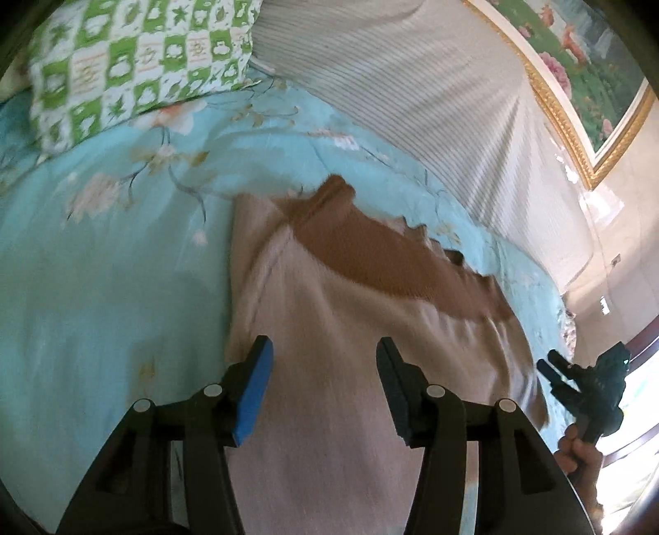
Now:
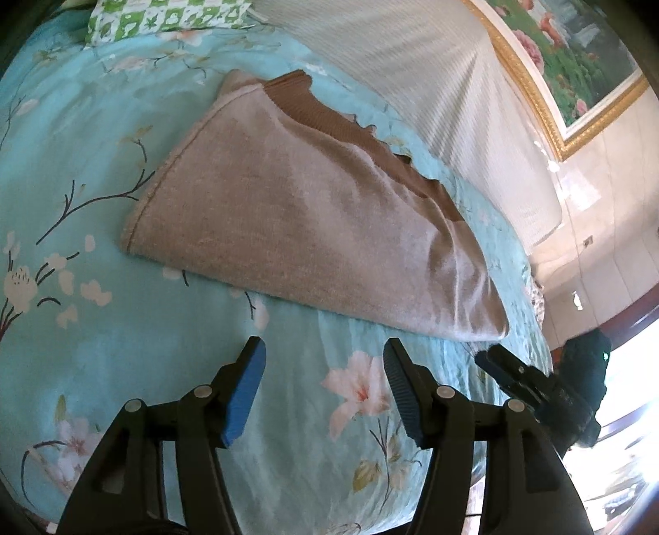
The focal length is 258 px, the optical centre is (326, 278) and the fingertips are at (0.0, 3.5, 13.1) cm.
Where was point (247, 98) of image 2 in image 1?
[279, 272]
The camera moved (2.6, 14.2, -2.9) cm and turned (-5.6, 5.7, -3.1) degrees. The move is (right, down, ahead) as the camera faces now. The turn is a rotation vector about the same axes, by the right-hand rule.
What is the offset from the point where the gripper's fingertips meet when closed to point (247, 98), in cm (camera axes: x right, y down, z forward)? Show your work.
In image 1: (279, 272)
Lens distortion: too large to triangulate
Depth ≈ 18.2 cm
Right of the camera ≈ -7.0 cm
Down from the camera ≈ -16.2 cm
Offset = (right, down, depth) − fingertips = (-7.0, -16.2, 18.2) − (0.0, 3.5, 13.1) = (-7.0, -19.7, 5.1) cm
If I closed now, would that point be between the fingertips? no
